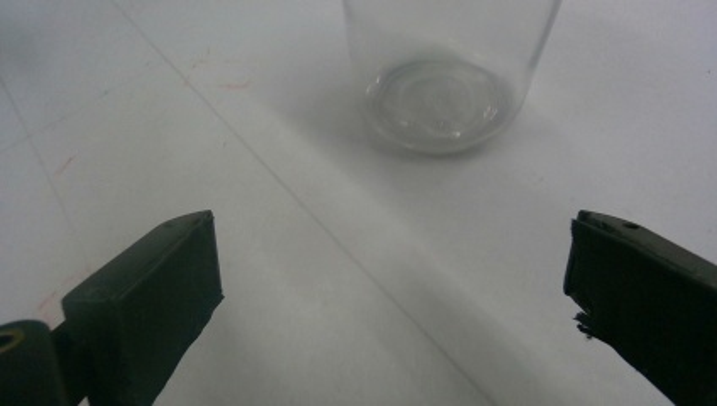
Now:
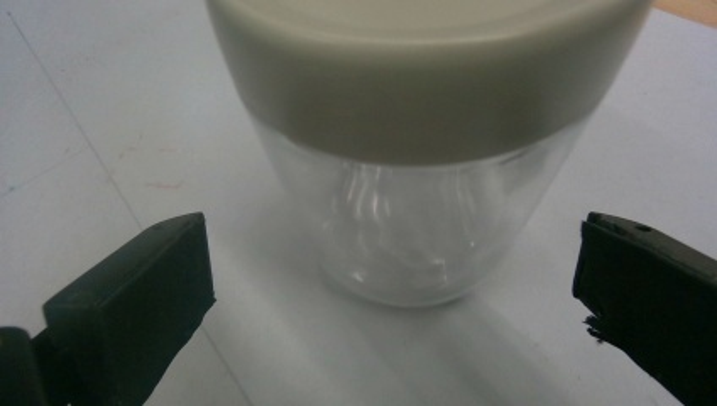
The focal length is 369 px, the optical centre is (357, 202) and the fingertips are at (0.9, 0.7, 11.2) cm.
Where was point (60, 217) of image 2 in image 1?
[150, 110]
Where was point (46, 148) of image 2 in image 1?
[129, 62]
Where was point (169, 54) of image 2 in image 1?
out of view
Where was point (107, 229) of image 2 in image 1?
[191, 117]
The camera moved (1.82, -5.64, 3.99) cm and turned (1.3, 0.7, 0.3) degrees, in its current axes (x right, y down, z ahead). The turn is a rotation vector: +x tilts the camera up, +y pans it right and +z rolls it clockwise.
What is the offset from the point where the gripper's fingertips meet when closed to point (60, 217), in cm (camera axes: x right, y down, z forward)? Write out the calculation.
Same point in image 1: (150, 110)
Lens distortion: small
Without the rotation = (150, 110) rotated by (-1.3, -0.7, -0.3) degrees = (145, 119)
Disparity in y = 119 - 217 = -98 px
Pixels from centre = 119 - 202 = -83 px
Depth = (focal length · move down - pixels from centre · move ahead) / disparity = (369 · (-5.64) - (-83) · 3.99) / (-98) = (-2081.16 - (-331.17)) / (-98) = -1749.99 / (-98) = 17.9 cm
Right of the camera ≈ -14.6 cm
Down from the camera ≈ 0.7 cm
Offset = (right, down, depth) - fingertips = (-14.6, 0.7, 17.9) - (0.9, 0.7, 11.2) = (-15.5, 0.0, 6.7) cm
Is that point where the fingertips would close? no
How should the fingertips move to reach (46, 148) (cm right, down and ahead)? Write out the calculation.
Same point in image 1: (129, 62)
Lens distortion: small
Without the rotation = (129, 62) rotated by (-1.3, -0.7, -0.3) degrees = (124, 72)
Disparity in x = 124 - 46 = 78 px
Pixels from centre = 124 - 357 = -233 px
Depth = (focal length · move right - pixels from centre · move ahead) / disparity = (369 · 1.82 - (-233) · 3.99) / 78 = (671.58 - (-929.67)) / 78 = 1601.25 / 78 = 20.5 cm
Right of the camera ≈ -17.5 cm
Down from the camera ≈ -3.1 cm
Offset = (right, down, depth) - fingertips = (-17.5, -3.1, 20.5) - (0.9, 0.7, 11.2) = (-18.4, -3.8, 9.3) cm
Is that point where the fingertips would close? no
